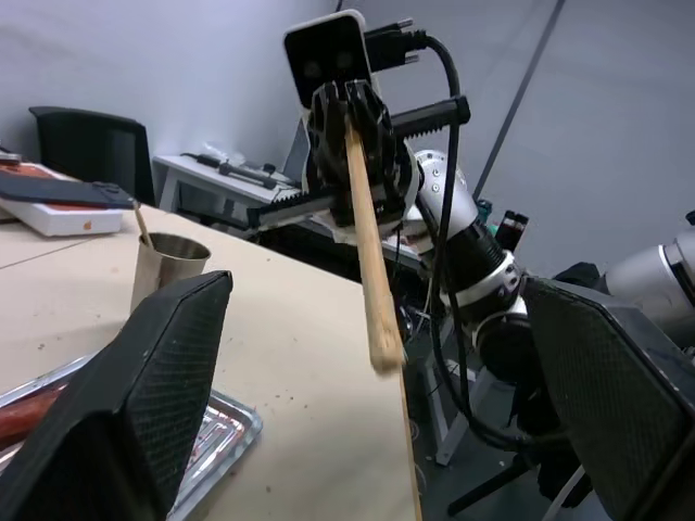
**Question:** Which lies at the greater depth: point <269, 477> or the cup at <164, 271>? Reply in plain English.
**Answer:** The cup at <164, 271> is the farther one.

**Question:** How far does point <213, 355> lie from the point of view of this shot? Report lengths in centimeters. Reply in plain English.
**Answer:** About 9.1 cm from the camera.

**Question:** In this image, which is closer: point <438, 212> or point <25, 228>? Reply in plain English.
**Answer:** Point <438, 212>, it seems.

